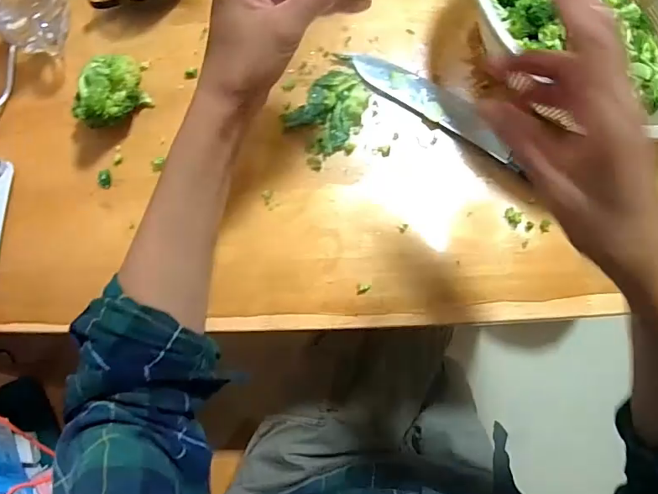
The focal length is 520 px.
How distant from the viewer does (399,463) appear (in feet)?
1.678

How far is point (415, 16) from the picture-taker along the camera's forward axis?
0.438 metres

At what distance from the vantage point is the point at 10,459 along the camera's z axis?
0.600 meters

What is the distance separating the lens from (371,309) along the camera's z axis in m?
0.393

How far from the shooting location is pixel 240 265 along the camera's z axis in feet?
1.296

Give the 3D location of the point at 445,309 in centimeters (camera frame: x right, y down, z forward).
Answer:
(9.1, 4.8, 39.7)

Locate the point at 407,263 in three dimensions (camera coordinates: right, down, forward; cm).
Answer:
(6.1, 1.2, 39.5)

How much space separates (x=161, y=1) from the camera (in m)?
0.425

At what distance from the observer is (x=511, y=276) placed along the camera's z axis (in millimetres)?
401

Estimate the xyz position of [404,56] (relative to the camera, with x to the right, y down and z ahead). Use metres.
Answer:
(0.066, -0.166, 0.427)

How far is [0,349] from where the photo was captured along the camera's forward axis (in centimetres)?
94.9

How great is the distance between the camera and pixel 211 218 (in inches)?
13.07

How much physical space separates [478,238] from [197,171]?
0.224 m
